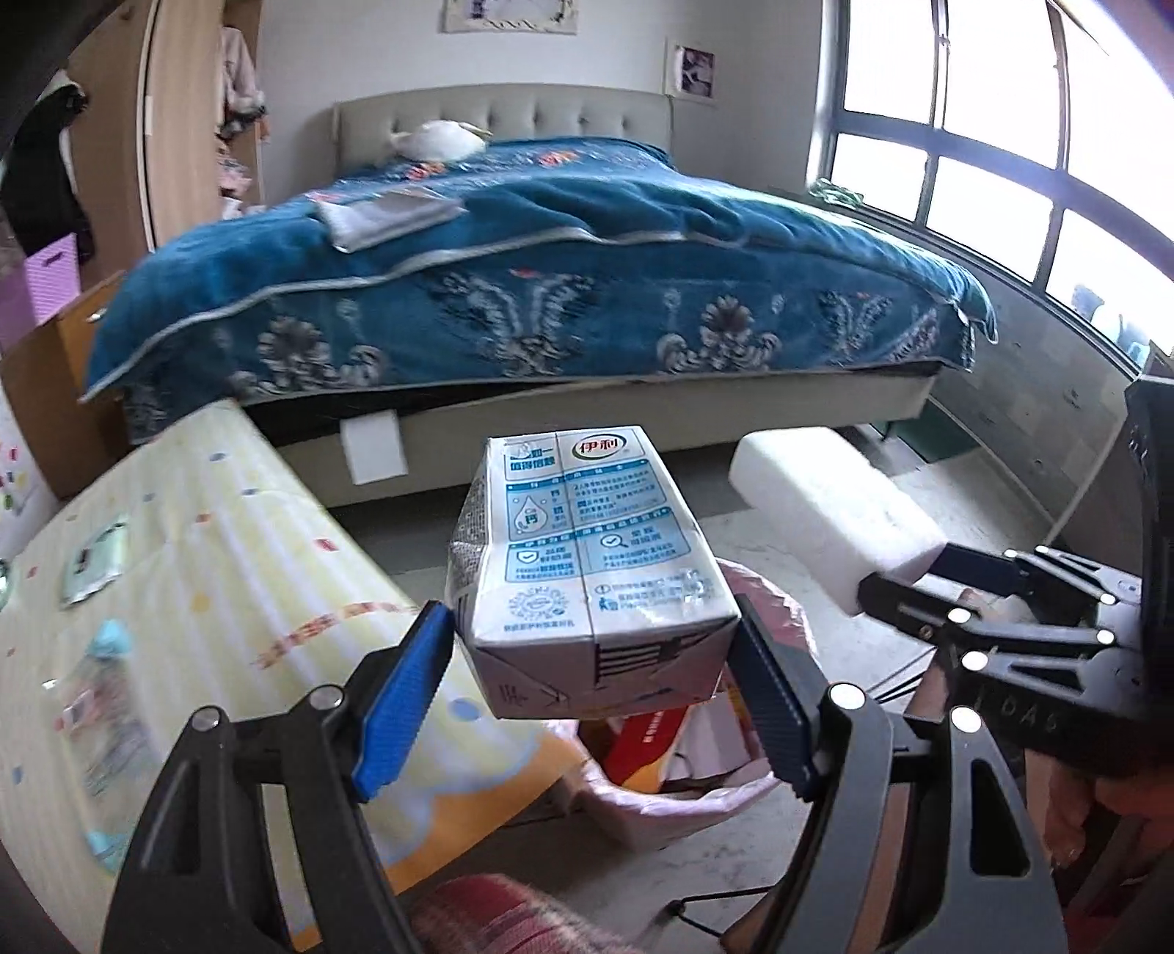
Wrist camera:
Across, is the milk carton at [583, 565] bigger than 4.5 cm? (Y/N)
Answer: Y.
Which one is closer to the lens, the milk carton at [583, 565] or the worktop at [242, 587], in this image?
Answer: That's the milk carton.
